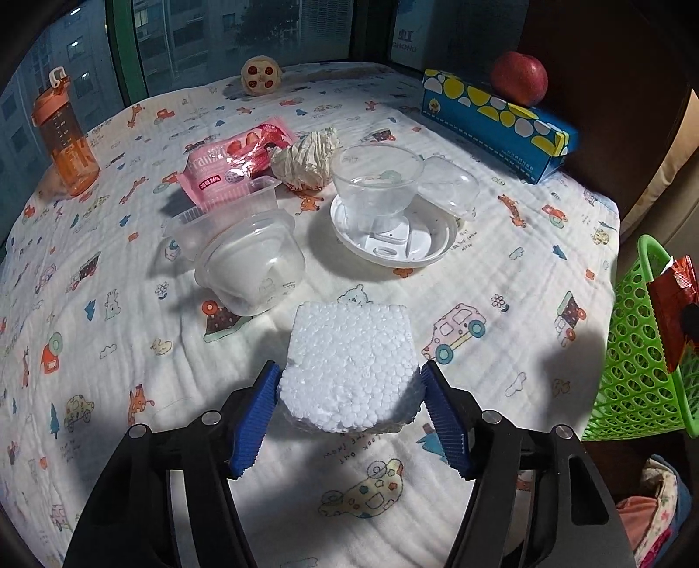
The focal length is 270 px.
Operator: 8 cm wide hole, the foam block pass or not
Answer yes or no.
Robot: Yes
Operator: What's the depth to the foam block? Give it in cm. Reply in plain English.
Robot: Close to 11.4 cm.
